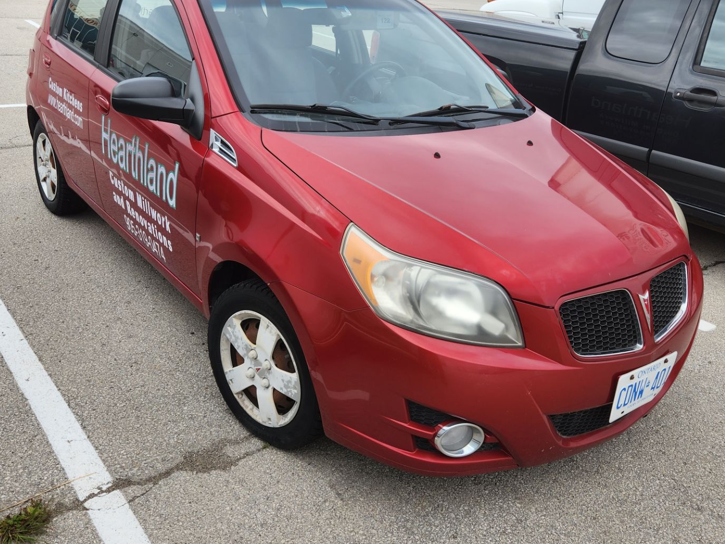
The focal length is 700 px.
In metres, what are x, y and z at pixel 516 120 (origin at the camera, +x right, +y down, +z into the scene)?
(0.68, -0.67, 3.10)

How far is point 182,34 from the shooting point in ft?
9.43

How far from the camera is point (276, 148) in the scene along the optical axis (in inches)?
96.7

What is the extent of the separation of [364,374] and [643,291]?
3.10 feet

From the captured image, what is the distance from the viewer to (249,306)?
2.47m

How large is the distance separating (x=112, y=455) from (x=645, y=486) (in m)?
1.95

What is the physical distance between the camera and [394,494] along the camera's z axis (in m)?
2.48

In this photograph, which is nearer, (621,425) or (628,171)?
(621,425)

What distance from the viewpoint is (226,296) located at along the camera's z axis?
2.58 metres

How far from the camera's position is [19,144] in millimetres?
6071

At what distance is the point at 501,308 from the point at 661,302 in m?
0.67

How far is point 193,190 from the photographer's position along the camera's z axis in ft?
8.89

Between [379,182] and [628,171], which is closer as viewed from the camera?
[379,182]

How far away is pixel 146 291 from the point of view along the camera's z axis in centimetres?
372

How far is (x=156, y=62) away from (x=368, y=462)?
193cm

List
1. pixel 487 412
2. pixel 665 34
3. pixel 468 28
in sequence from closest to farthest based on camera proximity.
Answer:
pixel 487 412
pixel 665 34
pixel 468 28

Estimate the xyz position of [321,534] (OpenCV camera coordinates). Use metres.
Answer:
(-0.13, 0.85, 2.29)

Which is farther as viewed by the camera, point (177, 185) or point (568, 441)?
point (177, 185)

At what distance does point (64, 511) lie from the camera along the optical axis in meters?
2.29

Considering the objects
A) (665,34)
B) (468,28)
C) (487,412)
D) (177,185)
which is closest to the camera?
(487,412)

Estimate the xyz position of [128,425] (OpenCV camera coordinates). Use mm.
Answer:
(-910, 596, 2710)

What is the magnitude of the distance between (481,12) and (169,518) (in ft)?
24.9

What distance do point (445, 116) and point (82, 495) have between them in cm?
199
